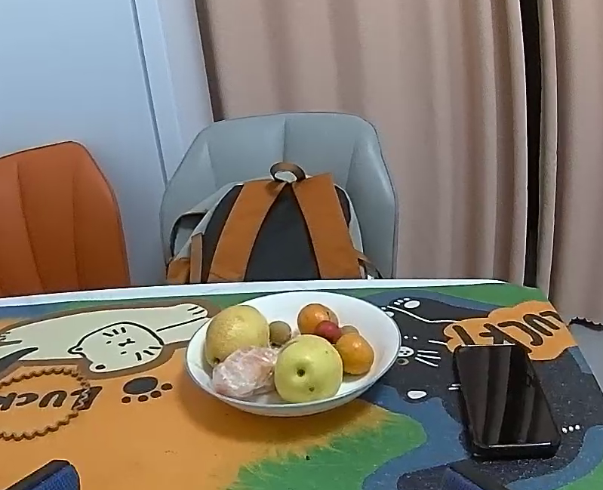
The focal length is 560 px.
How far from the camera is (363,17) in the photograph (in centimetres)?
160.9

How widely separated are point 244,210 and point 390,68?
0.88 m

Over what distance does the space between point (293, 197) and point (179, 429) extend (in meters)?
0.62

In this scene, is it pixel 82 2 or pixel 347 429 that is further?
pixel 82 2

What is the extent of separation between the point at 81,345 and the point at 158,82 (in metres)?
0.81

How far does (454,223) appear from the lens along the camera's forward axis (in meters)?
1.83

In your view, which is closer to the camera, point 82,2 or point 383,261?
point 383,261

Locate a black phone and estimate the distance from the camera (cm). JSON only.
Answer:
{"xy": [503, 399], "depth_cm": 46.8}

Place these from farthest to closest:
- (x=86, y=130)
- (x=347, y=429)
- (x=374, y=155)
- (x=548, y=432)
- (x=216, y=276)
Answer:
(x=86, y=130), (x=374, y=155), (x=216, y=276), (x=347, y=429), (x=548, y=432)

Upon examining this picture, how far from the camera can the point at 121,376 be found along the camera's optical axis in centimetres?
57.4

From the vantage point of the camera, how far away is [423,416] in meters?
0.48

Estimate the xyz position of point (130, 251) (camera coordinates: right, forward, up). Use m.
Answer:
(-0.426, 1.371, -0.009)

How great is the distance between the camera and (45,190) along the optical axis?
4.119 feet

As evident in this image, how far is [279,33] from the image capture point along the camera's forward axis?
5.460 ft

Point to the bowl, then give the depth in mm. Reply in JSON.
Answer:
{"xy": [382, 354], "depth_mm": 523}

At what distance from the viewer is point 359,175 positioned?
1.05m

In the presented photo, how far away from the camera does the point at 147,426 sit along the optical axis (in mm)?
491

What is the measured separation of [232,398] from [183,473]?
3.00 inches

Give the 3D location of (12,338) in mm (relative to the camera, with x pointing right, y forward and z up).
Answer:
(-389, 680, -117)
